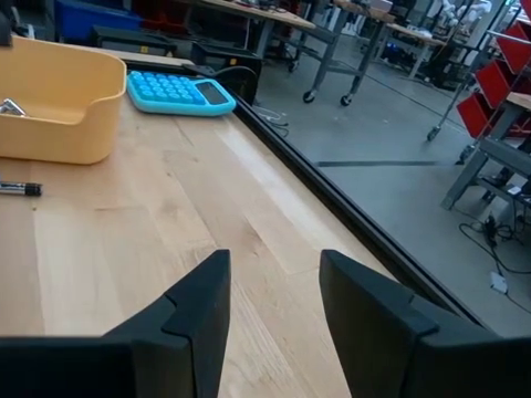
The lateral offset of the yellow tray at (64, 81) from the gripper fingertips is 22.9 cm to the left.
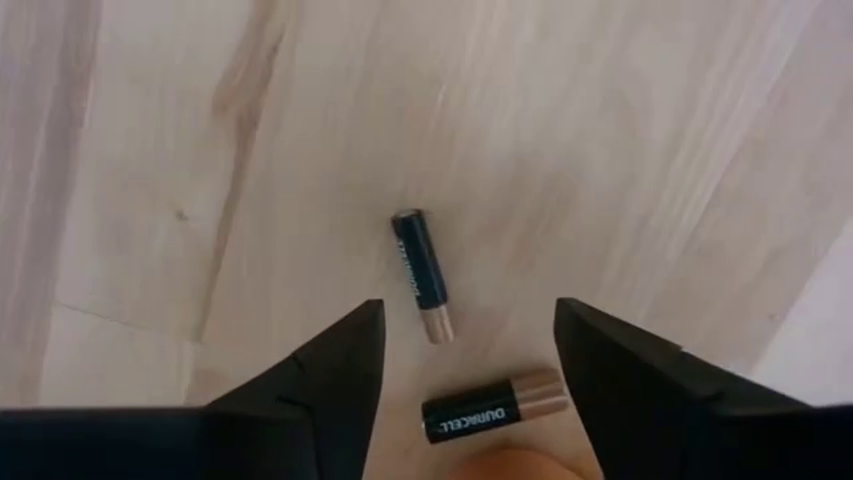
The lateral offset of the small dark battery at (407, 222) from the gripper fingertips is 1.7 cm to the left.
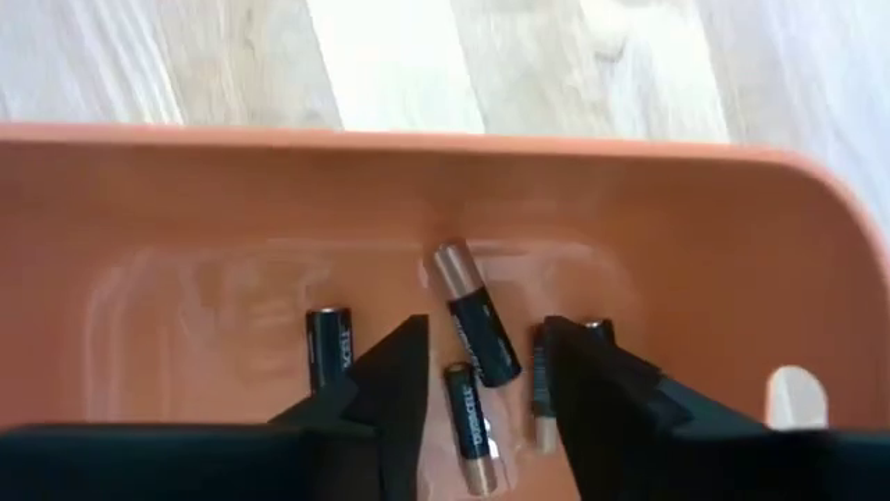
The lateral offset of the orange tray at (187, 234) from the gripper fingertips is 8.8 cm to the left.
